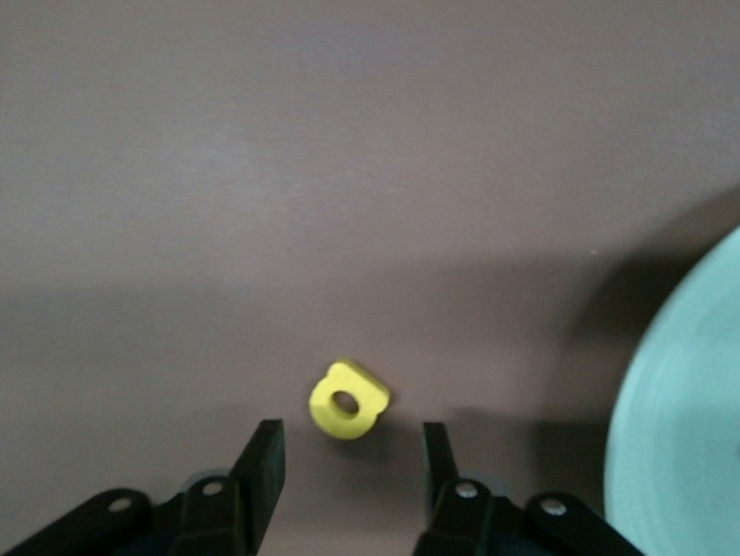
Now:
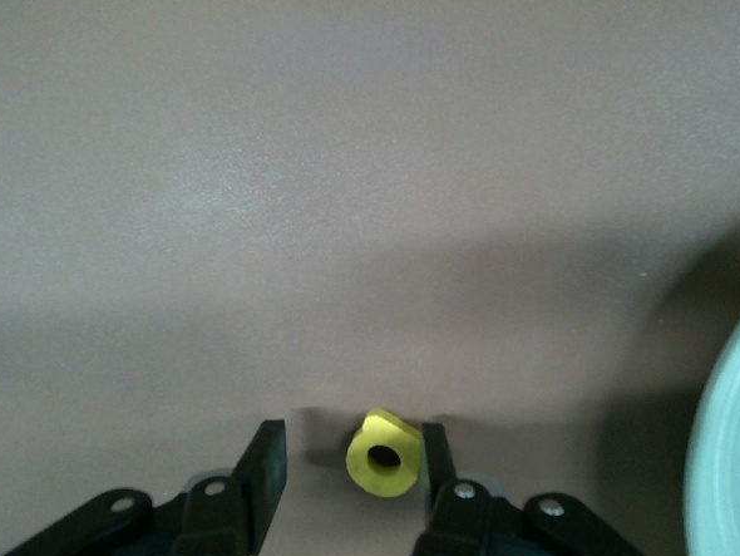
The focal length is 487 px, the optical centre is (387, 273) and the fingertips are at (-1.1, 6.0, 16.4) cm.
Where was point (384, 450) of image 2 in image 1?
[346, 395]
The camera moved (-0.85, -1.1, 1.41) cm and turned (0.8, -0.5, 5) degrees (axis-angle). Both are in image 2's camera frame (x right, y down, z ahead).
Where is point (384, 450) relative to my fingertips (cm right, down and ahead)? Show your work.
Match in image 1: (346, 395)
Lens distortion: small
Corrected for the turn = (346, 395) rotated by (-0.8, 0.5, -5) degrees = (361, 405)
Disparity in y = 405 - 450 = -45 px
Pixels from centre = 405 - 273 = 132 px
Depth = (focal length * move down - pixels from centre * move ahead) / disparity = (487 * (-1.1) - 132 * 1.41) / (-45) = (-535.7 - 186.12) / (-45) = -721.82 / (-45) = 16.0 cm
Right of the camera = (x - centre x) * depth / focal length = (384 - 387) * 16.0 / 487 = -0.1 cm
Down from the camera = (y - centre y) * depth / focal length = (450 - 273) * 16.0 / 487 = 5.8 cm
From the fingertips = (right, down, depth) - fingertips = (-0.1, 5.8, 16.0) - (-1.1, 6.0, 16.4) = (1.0, -0.2, -0.4) cm
Would the fingertips close on that exact spot? yes
